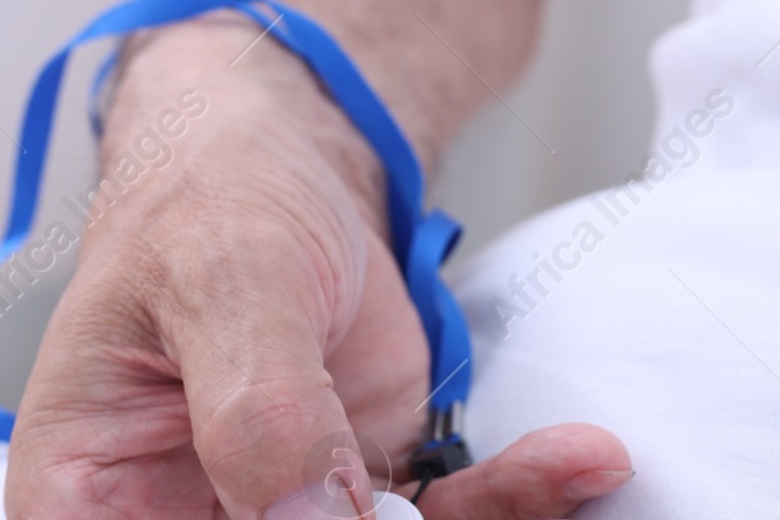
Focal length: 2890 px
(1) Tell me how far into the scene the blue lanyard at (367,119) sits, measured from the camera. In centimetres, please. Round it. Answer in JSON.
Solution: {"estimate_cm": 79}
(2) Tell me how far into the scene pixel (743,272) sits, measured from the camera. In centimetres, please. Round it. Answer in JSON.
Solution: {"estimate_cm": 69}
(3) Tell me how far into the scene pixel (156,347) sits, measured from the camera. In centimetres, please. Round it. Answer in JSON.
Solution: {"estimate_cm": 70}
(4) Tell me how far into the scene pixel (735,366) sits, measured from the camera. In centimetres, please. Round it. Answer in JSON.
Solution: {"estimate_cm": 68}
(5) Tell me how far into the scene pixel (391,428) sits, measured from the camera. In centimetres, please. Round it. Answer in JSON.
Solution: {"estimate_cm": 74}
